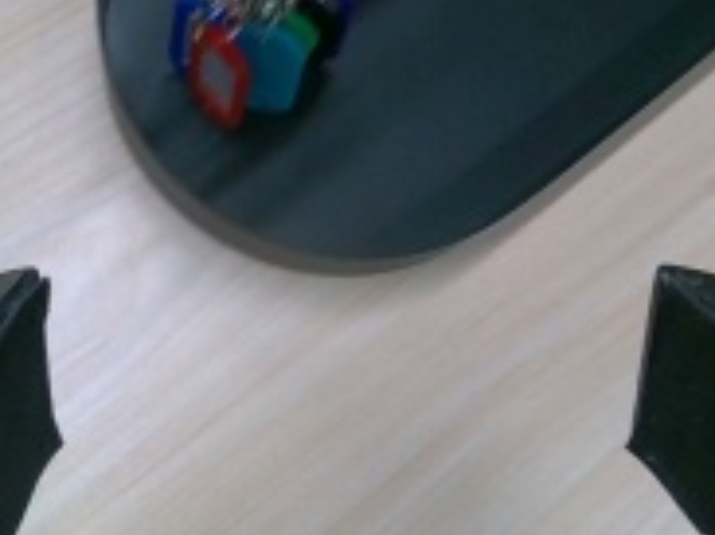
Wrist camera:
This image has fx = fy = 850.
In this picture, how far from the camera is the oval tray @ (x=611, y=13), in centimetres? 30.7 cm.
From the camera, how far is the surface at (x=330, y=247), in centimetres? 27.0 cm.
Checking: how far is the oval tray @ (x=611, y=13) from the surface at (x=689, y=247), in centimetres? 8.6 cm.
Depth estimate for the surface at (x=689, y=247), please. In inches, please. 11.6 in.
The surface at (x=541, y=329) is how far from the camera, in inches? 10.9 in.
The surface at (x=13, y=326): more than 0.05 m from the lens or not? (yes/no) Yes.
